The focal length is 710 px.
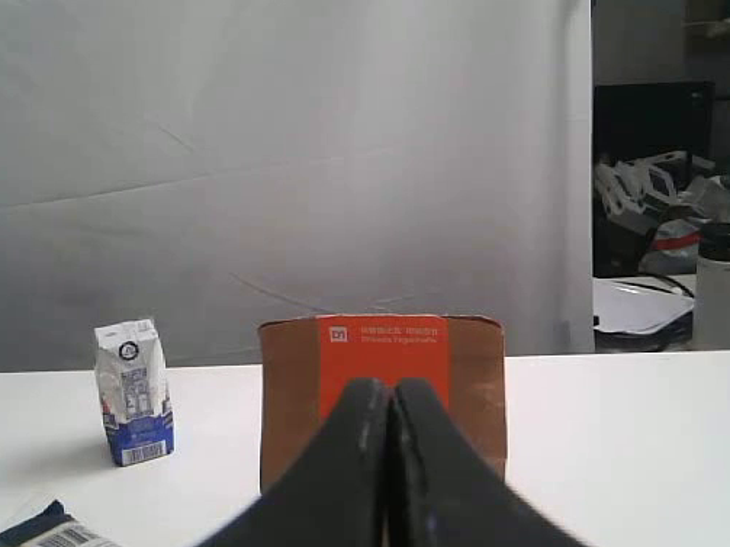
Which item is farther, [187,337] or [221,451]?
[187,337]

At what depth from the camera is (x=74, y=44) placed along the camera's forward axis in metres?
0.912

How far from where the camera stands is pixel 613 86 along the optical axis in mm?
4585

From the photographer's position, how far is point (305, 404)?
1.196 feet

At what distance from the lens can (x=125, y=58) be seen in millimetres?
918

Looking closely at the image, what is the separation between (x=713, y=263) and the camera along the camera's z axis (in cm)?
114.5

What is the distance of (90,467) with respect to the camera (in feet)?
1.882

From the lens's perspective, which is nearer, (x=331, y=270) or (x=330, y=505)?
(x=330, y=505)

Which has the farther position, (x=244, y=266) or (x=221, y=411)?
(x=244, y=266)

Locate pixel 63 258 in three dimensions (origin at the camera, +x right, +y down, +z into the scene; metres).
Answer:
(-0.408, -0.020, 0.980)

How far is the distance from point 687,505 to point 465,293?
533 mm

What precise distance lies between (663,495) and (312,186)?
0.604 meters

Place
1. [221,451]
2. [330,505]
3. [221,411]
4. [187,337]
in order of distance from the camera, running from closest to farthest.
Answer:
[330,505] → [221,451] → [221,411] → [187,337]

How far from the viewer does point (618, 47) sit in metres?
4.450

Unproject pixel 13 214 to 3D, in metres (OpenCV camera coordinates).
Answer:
(-0.465, -0.079, 0.963)

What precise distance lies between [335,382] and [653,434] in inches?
13.38

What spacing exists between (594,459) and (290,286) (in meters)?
0.540

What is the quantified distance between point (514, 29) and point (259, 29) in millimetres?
325

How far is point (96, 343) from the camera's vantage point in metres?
0.554

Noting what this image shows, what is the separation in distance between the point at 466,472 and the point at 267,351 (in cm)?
28.9

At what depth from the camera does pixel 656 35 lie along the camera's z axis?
4.432 metres

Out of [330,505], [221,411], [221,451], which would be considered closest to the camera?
[330,505]

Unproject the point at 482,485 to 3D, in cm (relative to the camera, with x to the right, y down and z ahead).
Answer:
(1.3, 2.4, 8.2)
